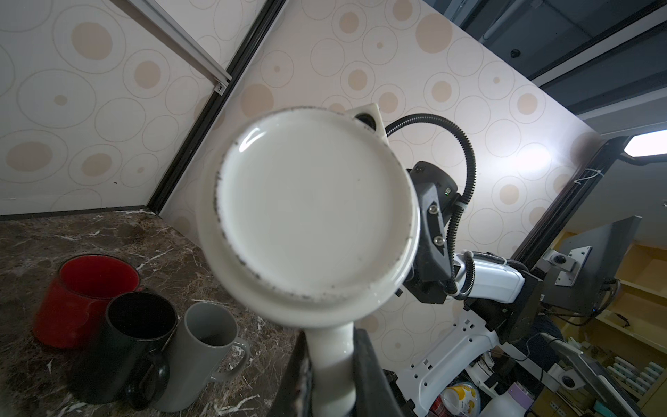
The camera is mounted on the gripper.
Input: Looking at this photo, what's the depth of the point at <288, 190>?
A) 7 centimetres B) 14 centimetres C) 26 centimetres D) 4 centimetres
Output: A)
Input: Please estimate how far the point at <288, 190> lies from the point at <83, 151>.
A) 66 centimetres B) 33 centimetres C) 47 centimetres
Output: A)
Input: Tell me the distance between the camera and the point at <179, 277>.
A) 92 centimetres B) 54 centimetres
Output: B)
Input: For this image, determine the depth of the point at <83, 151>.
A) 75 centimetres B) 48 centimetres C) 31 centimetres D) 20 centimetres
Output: B)
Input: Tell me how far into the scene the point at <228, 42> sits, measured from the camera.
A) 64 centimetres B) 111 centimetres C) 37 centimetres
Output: A)
